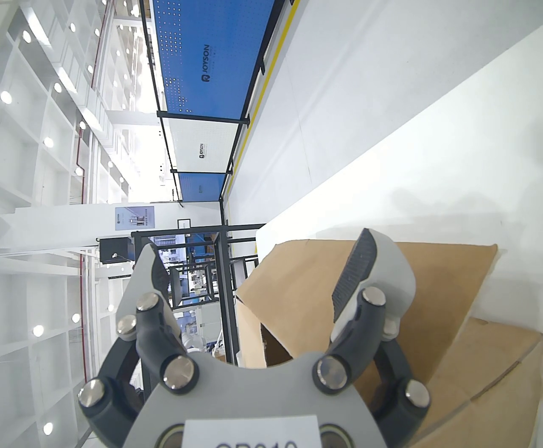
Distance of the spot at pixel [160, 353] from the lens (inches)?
2.5

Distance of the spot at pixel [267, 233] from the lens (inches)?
27.8

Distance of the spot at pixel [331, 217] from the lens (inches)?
13.9

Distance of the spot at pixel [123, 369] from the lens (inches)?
2.7

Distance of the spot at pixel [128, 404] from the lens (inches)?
2.5

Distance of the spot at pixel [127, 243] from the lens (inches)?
148.5

